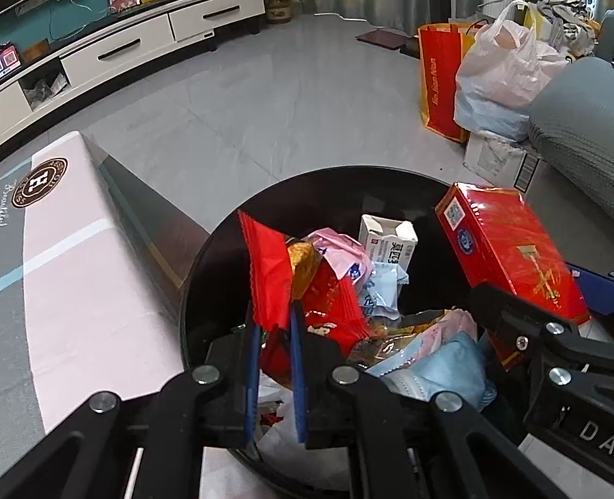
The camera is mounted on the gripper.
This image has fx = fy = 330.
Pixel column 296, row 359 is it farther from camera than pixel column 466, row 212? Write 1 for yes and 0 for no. 0
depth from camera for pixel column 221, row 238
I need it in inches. 8.2
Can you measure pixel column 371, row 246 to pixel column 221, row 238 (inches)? 4.9
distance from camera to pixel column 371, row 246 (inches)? 10.7
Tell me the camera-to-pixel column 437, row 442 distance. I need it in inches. 2.4
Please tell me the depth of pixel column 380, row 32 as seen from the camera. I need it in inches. 64.9
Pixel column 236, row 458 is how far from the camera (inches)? 5.0
